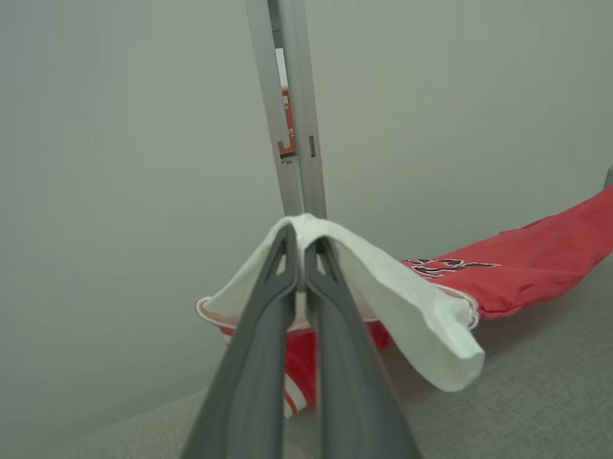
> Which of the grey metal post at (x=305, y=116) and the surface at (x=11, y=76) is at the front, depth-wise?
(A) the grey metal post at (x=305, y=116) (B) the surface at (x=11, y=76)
B
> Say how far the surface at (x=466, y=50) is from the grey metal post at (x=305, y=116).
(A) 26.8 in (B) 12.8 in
B
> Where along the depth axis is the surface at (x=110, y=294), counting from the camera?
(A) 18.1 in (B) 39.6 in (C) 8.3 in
A
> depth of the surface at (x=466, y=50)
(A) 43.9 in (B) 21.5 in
B
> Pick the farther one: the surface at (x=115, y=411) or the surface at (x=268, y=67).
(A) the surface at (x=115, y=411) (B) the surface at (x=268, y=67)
A
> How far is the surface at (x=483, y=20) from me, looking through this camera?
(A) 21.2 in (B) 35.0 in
A
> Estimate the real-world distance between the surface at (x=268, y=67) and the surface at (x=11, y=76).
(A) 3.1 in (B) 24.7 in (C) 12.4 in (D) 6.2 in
C
